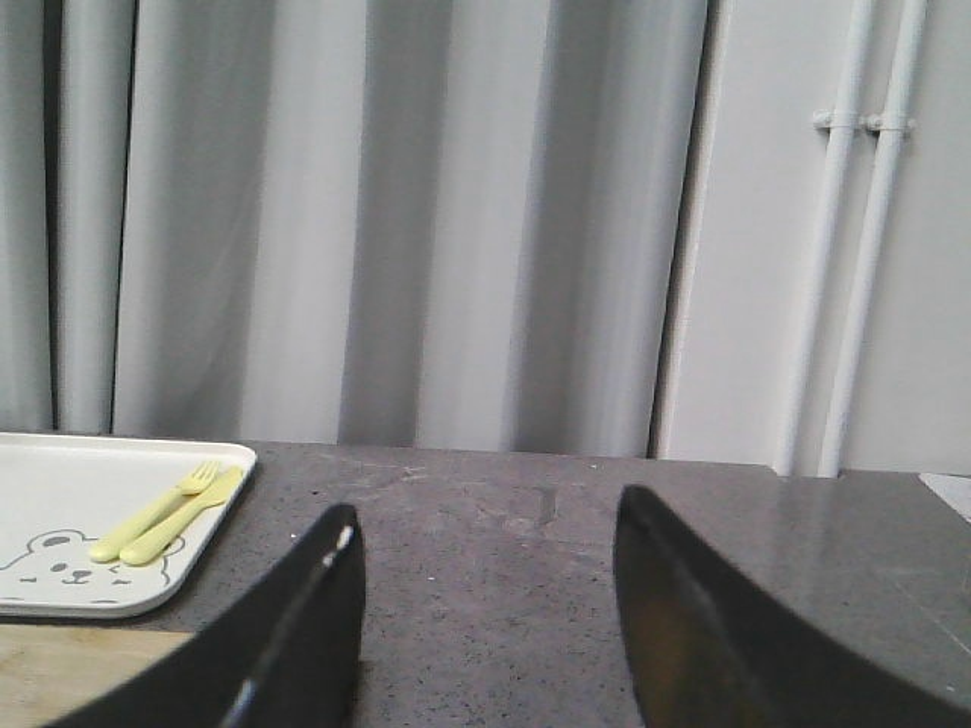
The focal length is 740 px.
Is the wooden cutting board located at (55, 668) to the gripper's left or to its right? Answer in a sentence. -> In the photo, the wooden cutting board located at (55, 668) is found to the left of the gripper.
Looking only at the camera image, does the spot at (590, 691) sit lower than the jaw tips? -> Yes.
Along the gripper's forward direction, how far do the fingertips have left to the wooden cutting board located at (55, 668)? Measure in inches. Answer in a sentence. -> Only counting the approach direction, the wooden cutting board located at (55, 668) is forward of the fingertip plane by 8.0 in.
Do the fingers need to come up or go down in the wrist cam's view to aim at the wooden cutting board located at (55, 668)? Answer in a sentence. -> For the jaws to point directly at the wooden cutting board located at (55, 668), the camera frame direction is down.
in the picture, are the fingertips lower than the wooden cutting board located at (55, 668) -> No.
